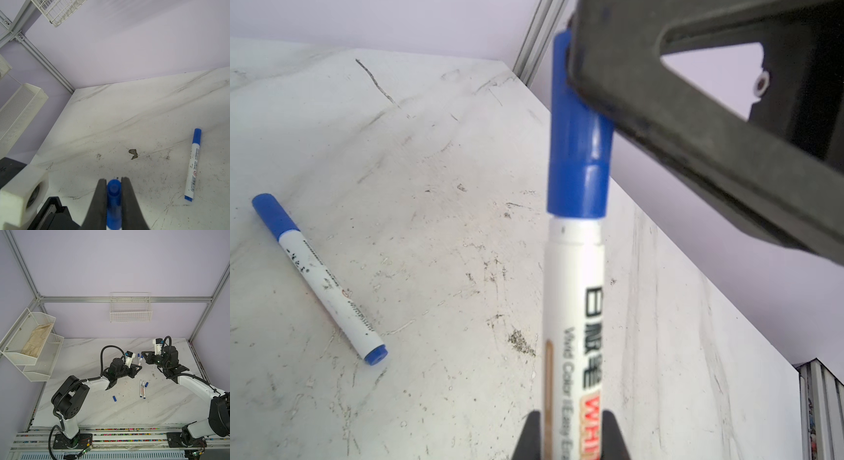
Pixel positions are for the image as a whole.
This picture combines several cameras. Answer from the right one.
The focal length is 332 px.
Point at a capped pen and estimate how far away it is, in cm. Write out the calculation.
Pixel: (320, 281)
Opposite edges: (258, 194), (380, 361)
Size in pixels = √((380 − 258)² + (361 − 194)²) = 207 px
True size ≈ 14.0 cm
Depth = focal length × true size / size in pixels = 332 × 14.0 / 207 = 22.5 cm
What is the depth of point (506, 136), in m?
0.46
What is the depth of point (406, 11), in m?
0.42
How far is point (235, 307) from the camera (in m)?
0.20
